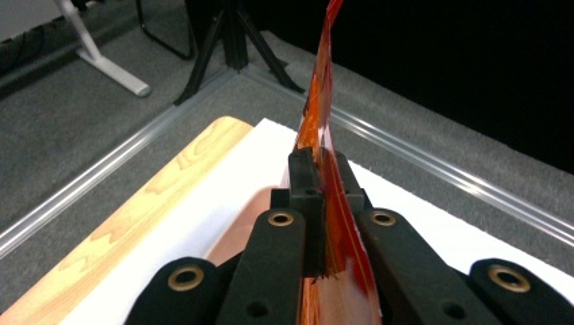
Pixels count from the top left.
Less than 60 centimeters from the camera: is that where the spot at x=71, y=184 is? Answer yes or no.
no
